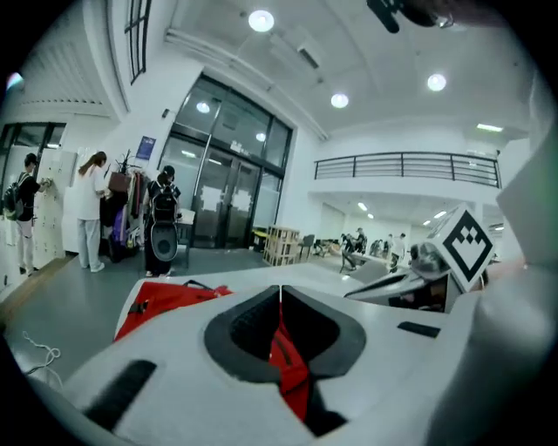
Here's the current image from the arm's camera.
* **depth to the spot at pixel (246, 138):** 3.34 meters
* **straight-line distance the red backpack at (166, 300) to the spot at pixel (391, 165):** 4.86 meters
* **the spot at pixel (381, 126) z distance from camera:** 3.16 meters
